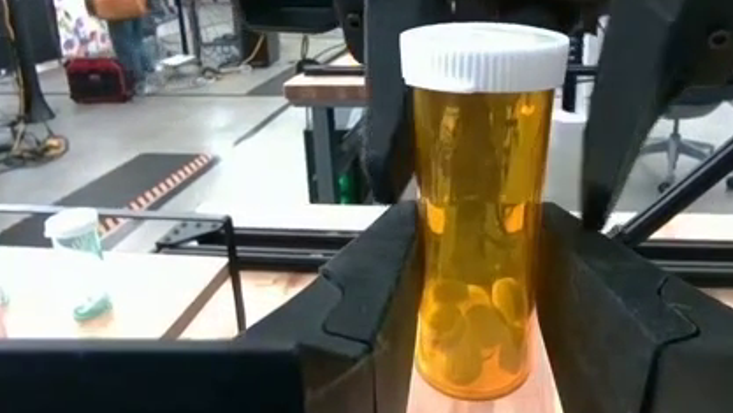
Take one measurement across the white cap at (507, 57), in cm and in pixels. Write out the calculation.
Actual span ~ 2.5 cm
Edge pixels: (401, 57), (566, 57)
Apparent span = 566 - 401 = 165 px
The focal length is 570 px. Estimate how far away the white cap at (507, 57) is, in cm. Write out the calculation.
Depth = focal length * actual span / apparent span = 570 * 2.5 / 165 = 8.6 cm
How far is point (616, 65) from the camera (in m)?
0.11
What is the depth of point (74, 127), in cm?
389.6
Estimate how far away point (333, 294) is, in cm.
6.8
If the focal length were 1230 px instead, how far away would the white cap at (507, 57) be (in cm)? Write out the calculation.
Depth = focal length * actual span / apparent span = 1230 * 2.5 / 165 = 18.6 cm
